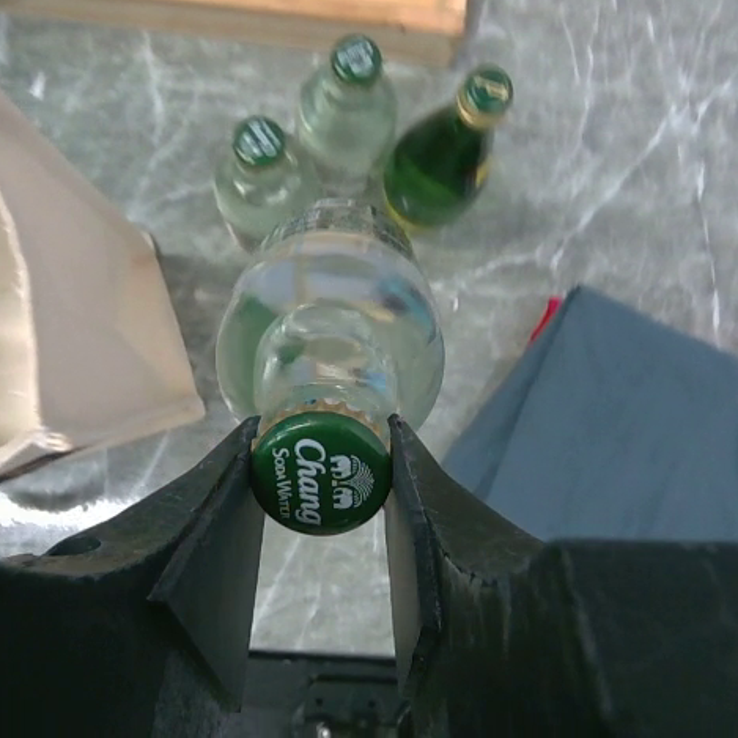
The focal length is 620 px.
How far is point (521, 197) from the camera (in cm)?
50.3
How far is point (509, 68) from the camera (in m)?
0.506
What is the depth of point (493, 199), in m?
0.501
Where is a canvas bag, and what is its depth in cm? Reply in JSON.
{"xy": [14, 227], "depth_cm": 22.5}
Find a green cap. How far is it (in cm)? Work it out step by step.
Location: (357, 62)
Edge pixels: (331, 60), (381, 60)
Size in the image = 381 - 331 = 50 px
Actual size ≈ 2.7 cm
Distance = focal length · actual size / size in the image = 620 · 2.7 / 50 = 33.5 cm
